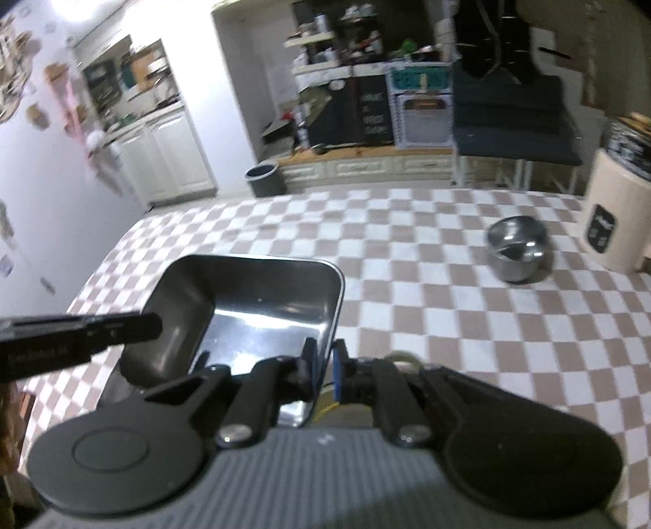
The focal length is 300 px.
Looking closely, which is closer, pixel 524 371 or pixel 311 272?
pixel 311 272

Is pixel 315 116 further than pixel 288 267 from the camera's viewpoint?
Yes

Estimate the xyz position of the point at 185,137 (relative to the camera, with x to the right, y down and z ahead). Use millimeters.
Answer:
(-1124, -1105, 2043)

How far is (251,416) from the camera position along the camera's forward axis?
6.4cm

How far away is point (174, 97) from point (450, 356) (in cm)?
255.6

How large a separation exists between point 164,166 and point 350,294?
2.580 metres

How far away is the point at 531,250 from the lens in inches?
14.19

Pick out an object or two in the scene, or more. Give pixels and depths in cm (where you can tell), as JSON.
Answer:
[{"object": "blown-out ceiling glare", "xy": [75, 10]}, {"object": "square steel tray", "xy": [260, 301], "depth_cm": 20.1}]

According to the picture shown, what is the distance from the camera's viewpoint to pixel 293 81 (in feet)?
6.701

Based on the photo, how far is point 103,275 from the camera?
21.76 inches

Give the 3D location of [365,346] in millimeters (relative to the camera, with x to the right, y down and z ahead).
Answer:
(44, 78, 328)

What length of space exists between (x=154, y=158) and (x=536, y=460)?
113.30 inches

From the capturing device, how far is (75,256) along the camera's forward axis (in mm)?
839

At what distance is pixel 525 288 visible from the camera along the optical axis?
329 millimetres

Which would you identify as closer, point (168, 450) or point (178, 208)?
point (168, 450)

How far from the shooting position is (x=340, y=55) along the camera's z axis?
5.202 feet

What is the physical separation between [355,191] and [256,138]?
73.29 inches

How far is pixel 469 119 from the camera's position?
5.027 feet
